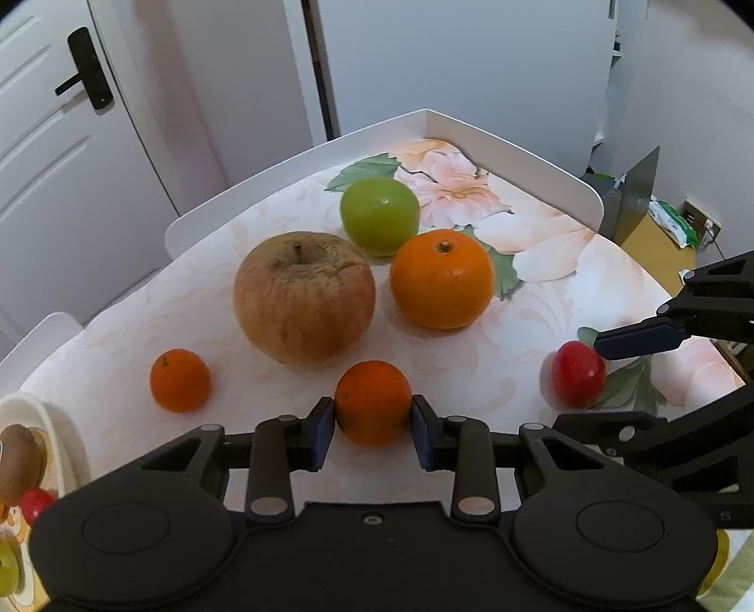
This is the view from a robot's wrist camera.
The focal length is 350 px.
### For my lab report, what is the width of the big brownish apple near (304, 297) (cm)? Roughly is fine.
Somewhere near 7 cm.

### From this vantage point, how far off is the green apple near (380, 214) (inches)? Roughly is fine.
It's 8 in away.

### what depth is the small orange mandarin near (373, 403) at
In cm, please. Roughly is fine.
14 cm, roughly.

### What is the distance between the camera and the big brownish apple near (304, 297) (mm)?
About 145 mm from the camera.

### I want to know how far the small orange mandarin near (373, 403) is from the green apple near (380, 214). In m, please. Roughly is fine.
Estimated: 0.12 m.

